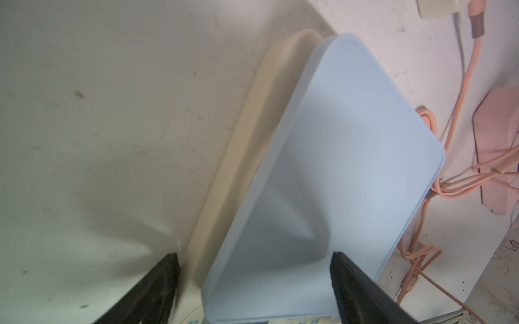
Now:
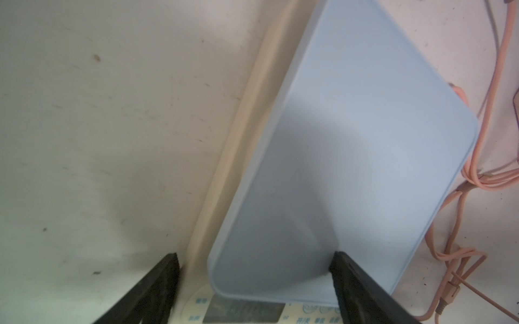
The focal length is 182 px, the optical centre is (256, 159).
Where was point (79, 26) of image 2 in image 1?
[57, 61]
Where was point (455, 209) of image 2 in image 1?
[419, 213]
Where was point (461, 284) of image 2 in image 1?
[419, 275]
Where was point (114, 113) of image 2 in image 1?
[99, 149]
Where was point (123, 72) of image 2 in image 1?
[109, 108]
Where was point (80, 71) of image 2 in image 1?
[60, 108]
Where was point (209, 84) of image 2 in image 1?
[201, 116]
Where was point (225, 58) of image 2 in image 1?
[218, 90]
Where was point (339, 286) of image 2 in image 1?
on the gripper
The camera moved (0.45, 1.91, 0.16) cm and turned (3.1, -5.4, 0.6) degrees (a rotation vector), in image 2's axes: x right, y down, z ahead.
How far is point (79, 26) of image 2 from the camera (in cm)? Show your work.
Same point in image 1: (57, 61)
Lens distortion: small, but non-square pixels can throw off triangulation
Estimated depth ≈ 6.6 cm
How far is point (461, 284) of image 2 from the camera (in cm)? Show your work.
Same point in image 1: (419, 275)
Lens distortion: small, but non-square pixels can throw off triangulation
Estimated depth ≈ 24.1 cm
